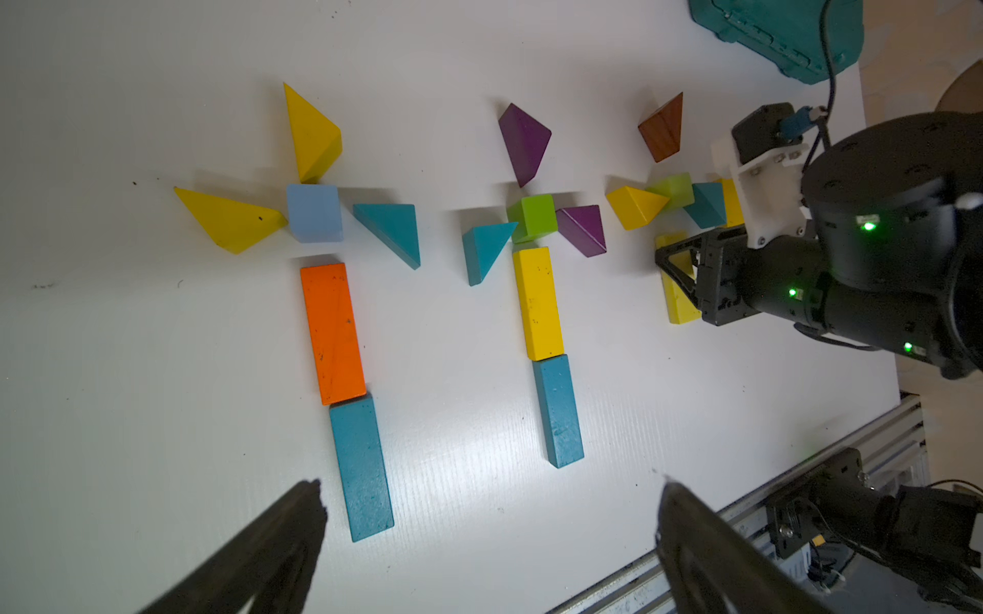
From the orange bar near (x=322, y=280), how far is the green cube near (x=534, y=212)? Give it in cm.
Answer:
My estimate is 16.6 cm.
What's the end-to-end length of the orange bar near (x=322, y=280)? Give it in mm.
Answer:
Estimated 88 mm.
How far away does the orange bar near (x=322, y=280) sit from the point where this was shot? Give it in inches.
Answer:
Roughly 9.3 in from the viewpoint.
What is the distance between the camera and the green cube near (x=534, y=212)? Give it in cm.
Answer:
27.9 cm, roughly.
